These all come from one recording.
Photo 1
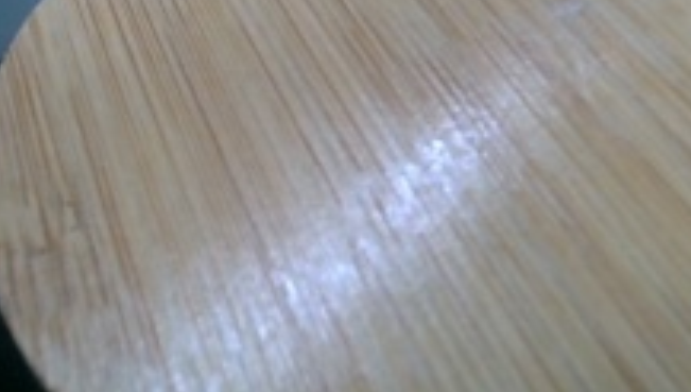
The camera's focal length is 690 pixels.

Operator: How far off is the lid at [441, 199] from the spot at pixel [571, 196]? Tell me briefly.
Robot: About 1.3 cm.
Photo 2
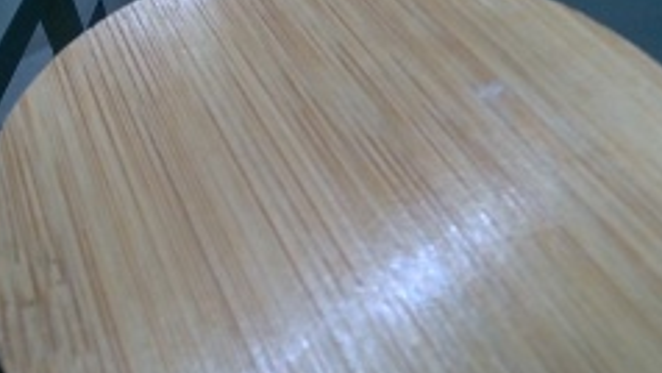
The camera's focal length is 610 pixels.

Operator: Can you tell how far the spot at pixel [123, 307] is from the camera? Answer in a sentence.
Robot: The depth is 6.5 cm.
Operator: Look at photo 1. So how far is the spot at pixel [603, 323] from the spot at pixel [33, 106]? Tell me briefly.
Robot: Roughly 6.2 cm.
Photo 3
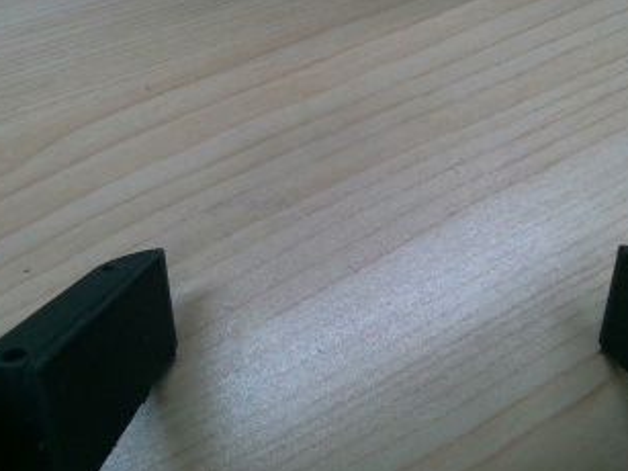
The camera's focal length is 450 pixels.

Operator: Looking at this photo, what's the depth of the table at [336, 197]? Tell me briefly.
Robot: Looks like 15.6 cm.
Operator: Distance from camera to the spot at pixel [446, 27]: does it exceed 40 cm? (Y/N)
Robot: N.
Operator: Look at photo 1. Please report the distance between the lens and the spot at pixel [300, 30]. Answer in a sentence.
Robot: It's 8.1 cm away.
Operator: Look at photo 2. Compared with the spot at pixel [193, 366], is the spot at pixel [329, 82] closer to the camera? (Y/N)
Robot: N.
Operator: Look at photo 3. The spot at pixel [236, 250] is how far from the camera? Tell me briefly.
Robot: Estimated at 15.0 cm.
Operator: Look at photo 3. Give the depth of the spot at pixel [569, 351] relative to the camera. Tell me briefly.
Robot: Close to 12.7 cm.
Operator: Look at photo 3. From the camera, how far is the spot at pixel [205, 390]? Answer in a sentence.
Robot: I'd estimate 13.1 cm.
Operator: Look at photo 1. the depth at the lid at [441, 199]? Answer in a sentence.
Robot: The depth is 7.0 cm.
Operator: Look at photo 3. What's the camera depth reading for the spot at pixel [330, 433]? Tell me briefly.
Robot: 12.3 cm or so.
